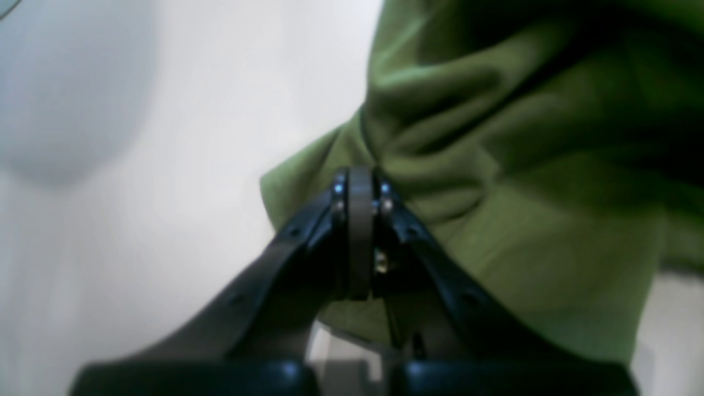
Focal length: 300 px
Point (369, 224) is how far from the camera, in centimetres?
9.4
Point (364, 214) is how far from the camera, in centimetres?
9.5
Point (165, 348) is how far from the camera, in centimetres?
5.1
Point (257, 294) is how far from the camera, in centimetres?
6.3
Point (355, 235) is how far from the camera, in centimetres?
9.4
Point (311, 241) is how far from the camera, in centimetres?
8.3
